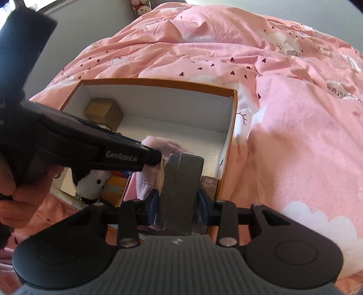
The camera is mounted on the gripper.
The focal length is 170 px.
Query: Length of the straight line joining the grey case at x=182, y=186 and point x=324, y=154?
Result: Approx. 21.0 cm.
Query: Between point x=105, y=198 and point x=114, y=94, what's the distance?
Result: Approx. 19.7 cm.
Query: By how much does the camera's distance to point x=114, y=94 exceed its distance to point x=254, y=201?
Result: Approx. 10.6 cm.
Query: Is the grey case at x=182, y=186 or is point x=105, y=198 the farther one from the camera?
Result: Point x=105, y=198.
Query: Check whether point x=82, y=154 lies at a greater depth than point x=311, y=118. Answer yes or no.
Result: No.
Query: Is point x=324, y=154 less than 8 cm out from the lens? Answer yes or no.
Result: No.
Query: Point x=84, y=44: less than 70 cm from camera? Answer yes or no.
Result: No.
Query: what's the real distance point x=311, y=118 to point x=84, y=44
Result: Approx. 179.7 cm.
